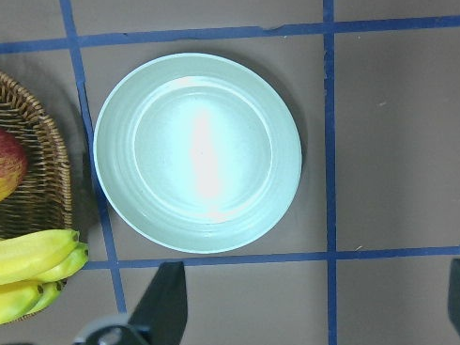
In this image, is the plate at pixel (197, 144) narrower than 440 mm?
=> yes
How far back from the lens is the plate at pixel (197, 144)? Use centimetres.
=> 42.8 cm
